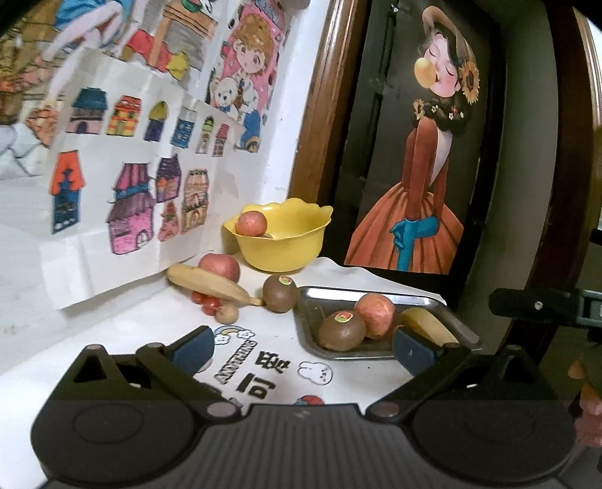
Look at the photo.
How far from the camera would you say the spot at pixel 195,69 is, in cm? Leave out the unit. 31.3
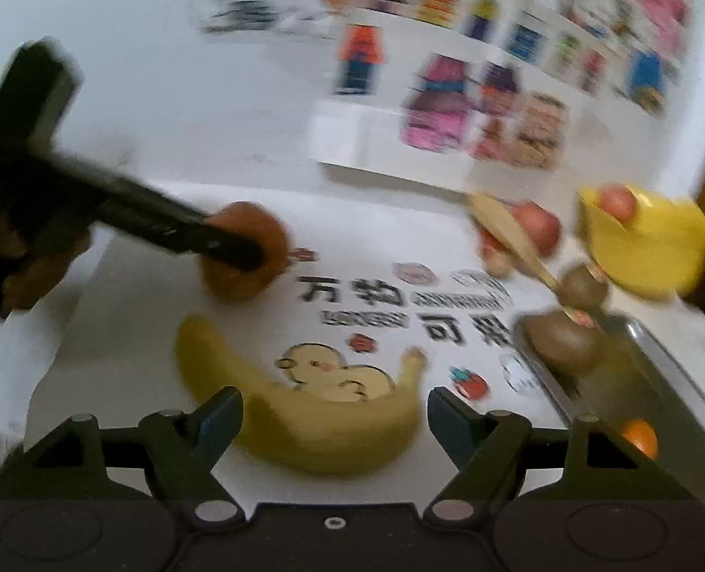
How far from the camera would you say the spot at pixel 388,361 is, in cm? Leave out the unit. 26.7
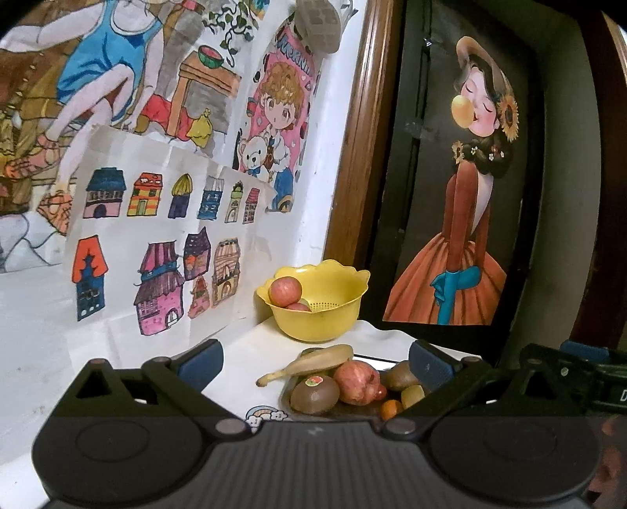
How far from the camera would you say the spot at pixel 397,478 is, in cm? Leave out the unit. 4.2
